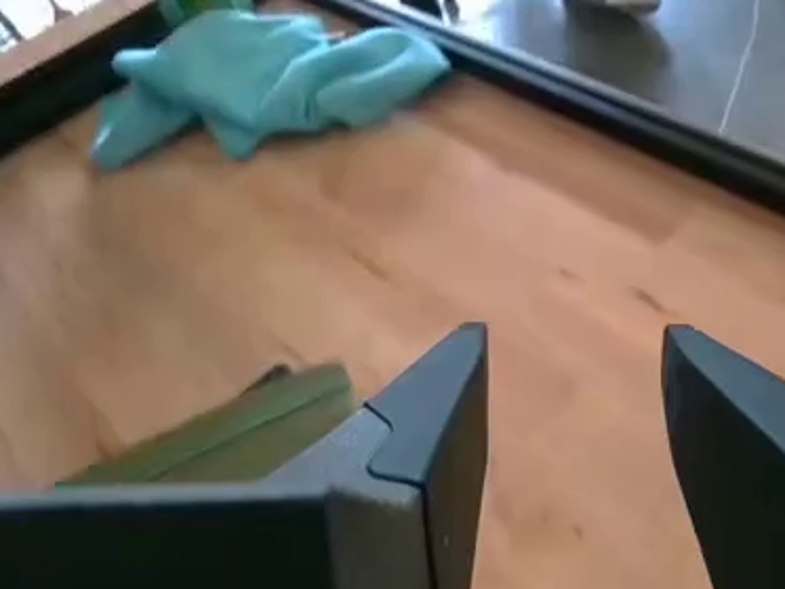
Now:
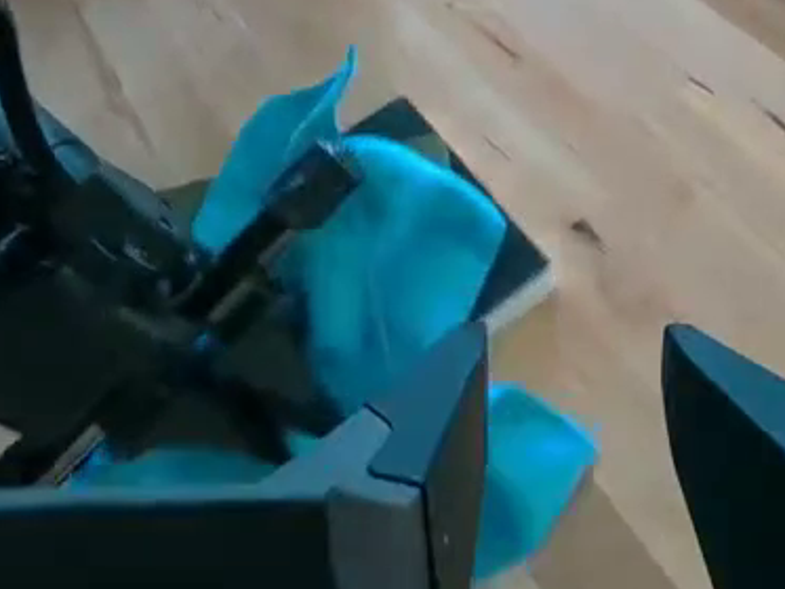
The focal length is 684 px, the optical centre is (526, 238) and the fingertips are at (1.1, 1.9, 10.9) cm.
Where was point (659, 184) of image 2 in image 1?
[543, 381]
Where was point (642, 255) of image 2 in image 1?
[535, 464]
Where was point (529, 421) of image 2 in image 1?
out of view
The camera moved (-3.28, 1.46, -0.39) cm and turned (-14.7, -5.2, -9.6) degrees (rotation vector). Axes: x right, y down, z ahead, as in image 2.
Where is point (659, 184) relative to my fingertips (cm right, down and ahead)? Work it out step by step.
In image 1: (543, 381)
Lens distortion: small
Without the rotation = (543, 381) rotated by (14.7, 5.2, 9.6) degrees = (595, 210)
Shift in x = 595 − 659 = -64 px
Pixels from centre = 595 − 526 = 69 px
Depth = (focal length × move right − pixels from centre × move ahead) / shift = (684 × (-3.28) − 69 × (-0.39)) / (-64) = (-2243.52 − (-26.91)) / (-64) = -2216.61 / (-64) = 34.6 cm
Right of the camera = (x − centre x) × depth / focal length = (659 − 526) × 34.6 / 684 = 6.7 cm
Down from the camera = (y − centre y) × depth / focal length = (184 − 238) × 34.6 / 684 = -2.7 cm
From the fingertips = (right, down, depth) − fingertips = (6.7, -2.7, 34.6) − (1.1, 1.9, 10.9) = (5.6, -4.6, 23.7) cm
Between the fingers? no
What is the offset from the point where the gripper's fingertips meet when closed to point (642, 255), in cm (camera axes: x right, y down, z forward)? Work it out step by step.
In image 1: (535, 464)
Lens distortion: small
Without the rotation = (535, 464) rotated by (14.7, 5.2, 9.6) degrees = (574, 285)
Shift in x = 574 − 642 = -68 px
Pixels from centre = 574 − 526 = 48 px
Depth = (focal length × move right − pixels from centre × move ahead) / shift = (684 × (-3.28) − 48 × (-0.39)) / (-68) = (-2243.52 − (-18.72)) / (-68) = -2224.8 / (-68) = 32.7 cm
Right of the camera = (x − centre x) × depth / focal length = (642 − 526) × 32.7 / 684 = 5.5 cm
Down from the camera = (y − centre y) × depth / focal length = (255 − 238) × 32.7 / 684 = 0.8 cm
From the fingertips = (right, down, depth) − fingertips = (5.5, 0.8, 32.7) − (1.1, 1.9, 10.9) = (4.4, -1.1, 21.8) cm
Between the fingers? no
